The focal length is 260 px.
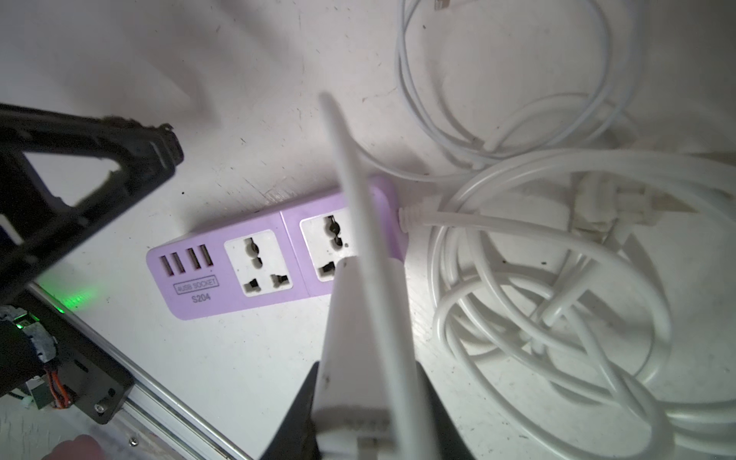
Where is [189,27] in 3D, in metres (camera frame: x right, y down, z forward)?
(-0.103, -0.107, 0.149)

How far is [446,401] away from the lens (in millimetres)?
188

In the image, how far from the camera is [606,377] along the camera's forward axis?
12.9 centimetres

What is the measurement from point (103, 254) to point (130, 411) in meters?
0.16

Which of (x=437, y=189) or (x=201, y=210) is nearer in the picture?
(x=437, y=189)

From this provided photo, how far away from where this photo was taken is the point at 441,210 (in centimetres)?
15.1

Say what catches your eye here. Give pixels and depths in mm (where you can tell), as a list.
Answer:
- cord coil [557, 299]
- power strip [275, 255]: 143 mm
- thin white cable [348, 167]

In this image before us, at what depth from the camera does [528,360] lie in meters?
0.15

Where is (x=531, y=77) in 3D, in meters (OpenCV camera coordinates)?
(0.081, -0.068, 0.127)

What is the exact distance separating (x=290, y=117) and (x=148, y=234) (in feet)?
0.47

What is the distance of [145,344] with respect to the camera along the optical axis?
0.23 metres

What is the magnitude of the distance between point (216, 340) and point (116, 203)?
0.16m

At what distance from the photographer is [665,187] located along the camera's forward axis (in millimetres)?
92

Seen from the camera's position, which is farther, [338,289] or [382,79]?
[382,79]

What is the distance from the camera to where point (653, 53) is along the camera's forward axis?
116 mm

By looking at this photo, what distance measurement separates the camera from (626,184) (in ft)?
0.35

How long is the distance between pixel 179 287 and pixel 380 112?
0.16 meters

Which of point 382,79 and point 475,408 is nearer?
point 382,79
